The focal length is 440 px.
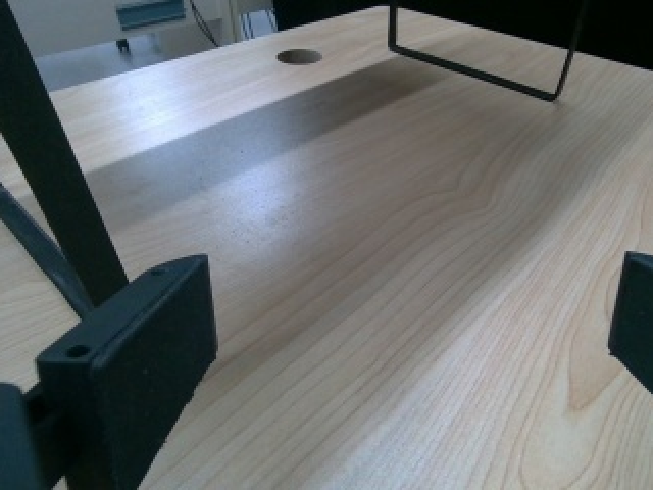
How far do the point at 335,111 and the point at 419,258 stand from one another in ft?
0.575

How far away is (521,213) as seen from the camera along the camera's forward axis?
0.240m

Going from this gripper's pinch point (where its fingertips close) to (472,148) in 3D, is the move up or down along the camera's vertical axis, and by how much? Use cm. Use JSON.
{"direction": "up", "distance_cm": 7.5}

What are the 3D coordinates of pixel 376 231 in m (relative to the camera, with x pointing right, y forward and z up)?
(0.026, 0.230, 0.007)

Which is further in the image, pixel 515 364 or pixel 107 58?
pixel 107 58

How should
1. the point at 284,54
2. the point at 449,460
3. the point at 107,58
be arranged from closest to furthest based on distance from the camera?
the point at 449,460 → the point at 284,54 → the point at 107,58

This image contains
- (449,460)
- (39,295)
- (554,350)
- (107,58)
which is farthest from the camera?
(107,58)

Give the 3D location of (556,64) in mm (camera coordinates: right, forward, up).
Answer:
(235, 433, 185)

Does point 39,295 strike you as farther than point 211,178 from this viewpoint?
No

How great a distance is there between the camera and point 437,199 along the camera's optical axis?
0.825 feet

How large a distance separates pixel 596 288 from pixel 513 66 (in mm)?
310

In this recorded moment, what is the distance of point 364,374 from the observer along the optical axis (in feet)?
0.543

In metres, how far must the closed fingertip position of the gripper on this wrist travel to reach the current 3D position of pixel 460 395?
0.071

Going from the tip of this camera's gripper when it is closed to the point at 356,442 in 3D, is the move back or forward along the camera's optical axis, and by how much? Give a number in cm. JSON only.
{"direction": "forward", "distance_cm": 3.4}

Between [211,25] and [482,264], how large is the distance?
154.4cm

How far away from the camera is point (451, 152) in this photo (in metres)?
0.295

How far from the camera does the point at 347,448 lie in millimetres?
145

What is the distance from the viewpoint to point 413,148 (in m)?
0.299

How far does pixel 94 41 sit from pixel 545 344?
1450mm

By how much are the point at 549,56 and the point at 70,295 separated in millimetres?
485

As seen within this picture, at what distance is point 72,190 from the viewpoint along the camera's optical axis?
0.111m

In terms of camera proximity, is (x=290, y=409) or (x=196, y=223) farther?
(x=196, y=223)

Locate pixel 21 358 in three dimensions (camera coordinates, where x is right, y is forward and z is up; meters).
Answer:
(-0.116, 0.179, -0.043)

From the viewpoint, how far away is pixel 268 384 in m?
0.165

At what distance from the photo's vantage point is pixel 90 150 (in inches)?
11.78

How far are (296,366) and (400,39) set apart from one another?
0.433 metres

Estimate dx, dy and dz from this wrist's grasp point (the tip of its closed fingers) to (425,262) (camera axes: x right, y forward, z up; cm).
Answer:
(2.9, 9.9, -0.1)
